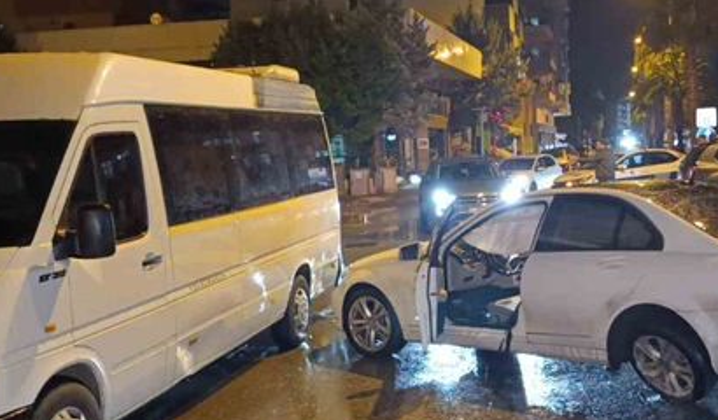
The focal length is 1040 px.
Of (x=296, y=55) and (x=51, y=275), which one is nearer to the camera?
(x=51, y=275)

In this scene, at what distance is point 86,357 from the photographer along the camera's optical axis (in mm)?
5960

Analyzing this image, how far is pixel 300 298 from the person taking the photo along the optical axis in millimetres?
10305

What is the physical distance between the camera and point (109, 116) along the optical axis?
6.65m

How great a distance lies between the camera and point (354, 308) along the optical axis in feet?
30.8

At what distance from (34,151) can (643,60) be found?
233 feet

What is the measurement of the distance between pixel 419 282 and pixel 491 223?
0.95 m

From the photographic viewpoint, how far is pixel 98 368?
6124mm

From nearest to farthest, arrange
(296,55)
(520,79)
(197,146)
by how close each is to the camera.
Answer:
(197,146), (296,55), (520,79)

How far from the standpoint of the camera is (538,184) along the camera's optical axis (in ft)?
91.1

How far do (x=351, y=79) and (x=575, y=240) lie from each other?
30982mm

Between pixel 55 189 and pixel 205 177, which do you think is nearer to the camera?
pixel 55 189

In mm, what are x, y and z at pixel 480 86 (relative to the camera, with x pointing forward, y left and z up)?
(60371, -7115, 7212)

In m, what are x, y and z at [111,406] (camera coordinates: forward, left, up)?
(6.27, 1.48, -1.18)

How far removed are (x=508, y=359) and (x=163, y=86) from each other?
373 centimetres

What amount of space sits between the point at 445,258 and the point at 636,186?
1.63m

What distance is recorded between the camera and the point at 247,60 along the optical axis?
40.1m

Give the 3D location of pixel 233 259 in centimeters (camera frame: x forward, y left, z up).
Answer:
(838, 100, -40)

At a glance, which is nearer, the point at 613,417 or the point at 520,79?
the point at 613,417

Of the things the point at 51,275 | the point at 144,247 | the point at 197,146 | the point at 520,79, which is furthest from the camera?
the point at 520,79

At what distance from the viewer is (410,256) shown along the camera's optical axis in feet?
29.7

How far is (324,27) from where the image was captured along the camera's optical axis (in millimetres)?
39517

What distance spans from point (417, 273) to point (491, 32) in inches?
2208
